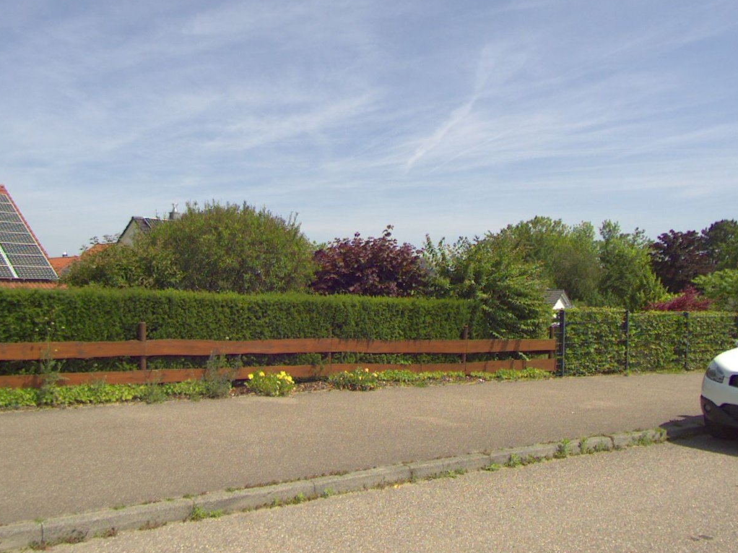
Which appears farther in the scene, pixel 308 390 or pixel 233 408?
pixel 308 390

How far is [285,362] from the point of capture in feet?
29.0

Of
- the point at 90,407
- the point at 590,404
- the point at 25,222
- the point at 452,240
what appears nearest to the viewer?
the point at 90,407

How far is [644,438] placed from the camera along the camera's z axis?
753cm

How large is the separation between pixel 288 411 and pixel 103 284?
115 inches

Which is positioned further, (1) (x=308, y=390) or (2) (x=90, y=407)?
(1) (x=308, y=390)

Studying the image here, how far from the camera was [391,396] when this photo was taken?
27.8 feet

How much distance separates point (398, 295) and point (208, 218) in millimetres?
3516

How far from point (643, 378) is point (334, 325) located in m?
6.46

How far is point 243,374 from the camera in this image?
8.57 meters

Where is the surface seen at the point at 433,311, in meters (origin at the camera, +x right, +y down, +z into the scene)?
(1.10, 0.59, 10.87)

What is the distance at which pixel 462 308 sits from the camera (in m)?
11.4

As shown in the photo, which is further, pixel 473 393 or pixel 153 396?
pixel 473 393

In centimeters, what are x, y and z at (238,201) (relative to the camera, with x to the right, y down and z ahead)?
(-231, -127, 1054)

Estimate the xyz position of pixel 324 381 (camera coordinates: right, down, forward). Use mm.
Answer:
(-675, 1514, 9045)

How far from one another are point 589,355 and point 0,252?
62.2ft

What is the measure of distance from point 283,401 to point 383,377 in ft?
8.35

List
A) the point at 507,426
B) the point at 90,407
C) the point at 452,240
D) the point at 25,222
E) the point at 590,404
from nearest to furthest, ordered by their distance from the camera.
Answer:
the point at 90,407, the point at 507,426, the point at 590,404, the point at 452,240, the point at 25,222

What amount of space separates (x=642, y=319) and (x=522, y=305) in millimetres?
4254

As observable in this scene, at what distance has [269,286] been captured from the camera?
32.8 feet

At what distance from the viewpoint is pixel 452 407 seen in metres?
8.03

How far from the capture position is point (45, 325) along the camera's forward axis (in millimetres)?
6787

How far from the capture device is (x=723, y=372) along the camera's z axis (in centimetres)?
761
